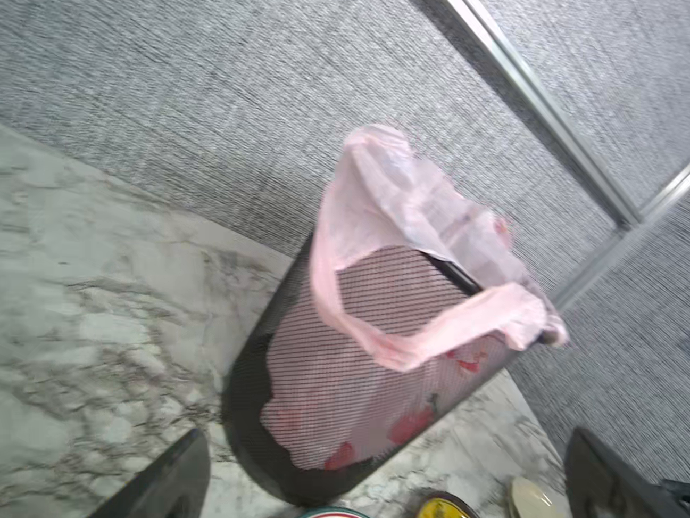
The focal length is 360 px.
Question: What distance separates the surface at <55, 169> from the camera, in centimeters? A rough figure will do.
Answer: It's roughly 45 centimeters from the lens.

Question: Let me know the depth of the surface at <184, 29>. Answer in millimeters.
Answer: Its depth is about 478 millimeters.

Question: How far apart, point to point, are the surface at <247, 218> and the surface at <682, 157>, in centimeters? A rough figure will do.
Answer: 95 centimeters

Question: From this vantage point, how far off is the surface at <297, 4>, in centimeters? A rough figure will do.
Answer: Close to 48 centimeters.

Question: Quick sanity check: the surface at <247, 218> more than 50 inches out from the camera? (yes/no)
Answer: No.

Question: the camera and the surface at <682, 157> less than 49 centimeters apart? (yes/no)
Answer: No.

